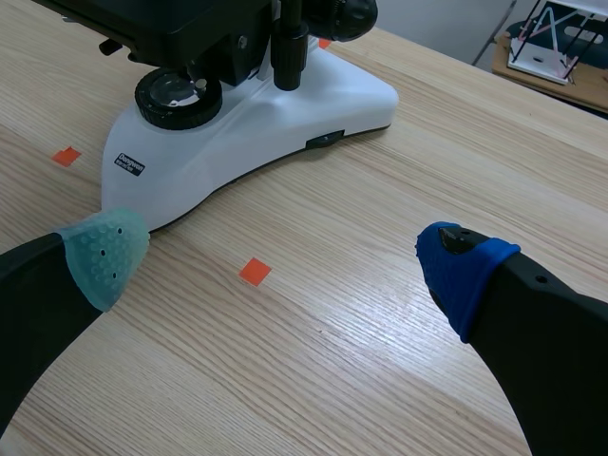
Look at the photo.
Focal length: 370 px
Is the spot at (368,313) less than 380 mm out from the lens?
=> Yep
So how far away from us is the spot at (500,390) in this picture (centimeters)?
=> 26.9 cm
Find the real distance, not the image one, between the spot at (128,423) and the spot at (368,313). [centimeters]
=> 18.0 cm
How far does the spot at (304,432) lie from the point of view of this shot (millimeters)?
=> 243 mm
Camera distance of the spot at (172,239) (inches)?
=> 12.1 in
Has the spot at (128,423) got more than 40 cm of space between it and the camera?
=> Nope
